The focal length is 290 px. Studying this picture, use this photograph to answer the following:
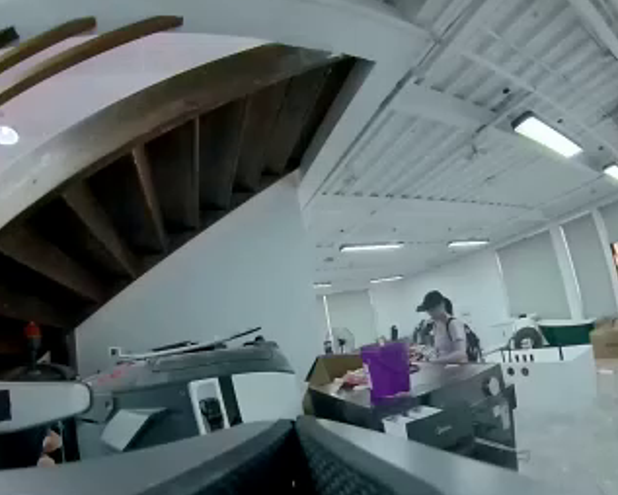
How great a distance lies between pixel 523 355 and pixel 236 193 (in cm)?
355.0

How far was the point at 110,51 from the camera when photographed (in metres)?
0.912

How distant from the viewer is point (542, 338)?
4408 millimetres

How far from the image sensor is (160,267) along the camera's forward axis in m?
1.912

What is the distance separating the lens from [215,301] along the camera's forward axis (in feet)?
6.577

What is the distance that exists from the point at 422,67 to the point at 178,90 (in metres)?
1.261

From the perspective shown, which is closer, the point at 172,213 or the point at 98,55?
the point at 98,55

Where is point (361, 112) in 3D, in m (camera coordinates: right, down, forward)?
(0.341, -0.882, 1.828)

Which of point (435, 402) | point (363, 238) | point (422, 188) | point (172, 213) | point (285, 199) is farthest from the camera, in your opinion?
point (363, 238)

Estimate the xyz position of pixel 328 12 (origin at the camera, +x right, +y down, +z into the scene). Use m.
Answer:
(0.090, -1.033, 1.121)

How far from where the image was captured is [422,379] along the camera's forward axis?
3.220 ft

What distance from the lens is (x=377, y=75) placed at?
5.024 feet

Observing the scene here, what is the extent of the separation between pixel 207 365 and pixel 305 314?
1602 mm

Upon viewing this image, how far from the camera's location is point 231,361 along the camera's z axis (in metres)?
0.759

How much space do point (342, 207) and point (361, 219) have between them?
58.8 centimetres

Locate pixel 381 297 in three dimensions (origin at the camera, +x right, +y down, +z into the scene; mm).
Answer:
(1553, 1054, 6144)

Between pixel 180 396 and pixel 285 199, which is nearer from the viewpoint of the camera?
pixel 180 396

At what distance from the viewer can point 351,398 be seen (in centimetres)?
89.9

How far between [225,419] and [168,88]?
1.118 meters

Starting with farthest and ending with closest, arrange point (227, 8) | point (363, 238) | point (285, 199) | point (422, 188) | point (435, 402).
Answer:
1. point (363, 238)
2. point (422, 188)
3. point (285, 199)
4. point (227, 8)
5. point (435, 402)

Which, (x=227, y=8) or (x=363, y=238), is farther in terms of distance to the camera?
(x=363, y=238)

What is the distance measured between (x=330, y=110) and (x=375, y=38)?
2.399ft

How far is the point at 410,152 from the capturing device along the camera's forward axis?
282.0 centimetres
